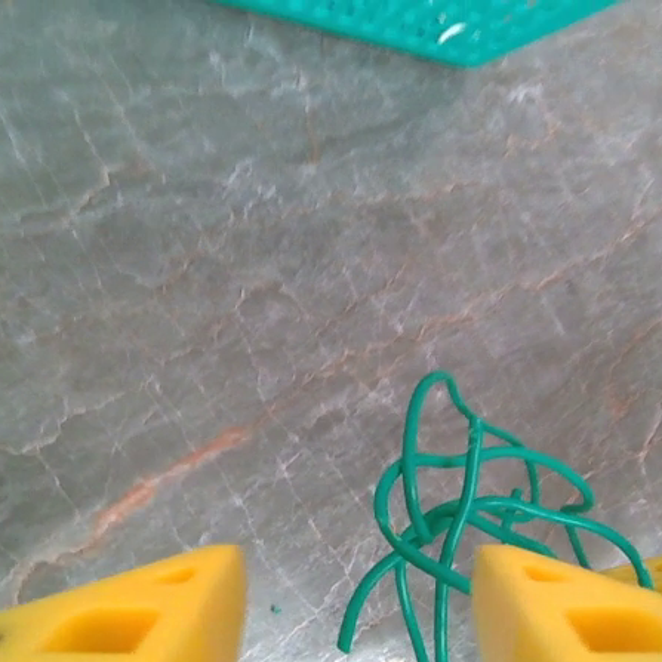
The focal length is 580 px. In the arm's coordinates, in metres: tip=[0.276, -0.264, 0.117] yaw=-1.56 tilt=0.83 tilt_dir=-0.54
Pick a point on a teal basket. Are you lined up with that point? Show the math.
Teal basket: pixel (465, 33)
Going straight down, the gripper lands at: (196, 535)
Gap right in the picture ≈ 0.088 m
Gap up in the picture ≈ 0.192 m
Picture right, in the arm's axes = (cos(yaw), sin(yaw)) = (cos(-1.56), sin(-1.56)) = (0.011, -1.000)
Picture up, in the arm's axes = (-sin(yaw), cos(yaw)) = (1.000, 0.011)
Move = gap right * picture right + gap up * picture up = 0.088 * (0.011, -1.000) + 0.192 * (1.000, 0.011) = (0.193, -0.086) m
New position = tip + move = (0.276, -0.264) + (0.193, -0.086) = (0.469, -0.350) m
Distance to move = sqrt(0.193^2 + (-0.086)^2) = 0.211 m
Lined up (within 0.02 m)? 0.211 >= 0.02, so no
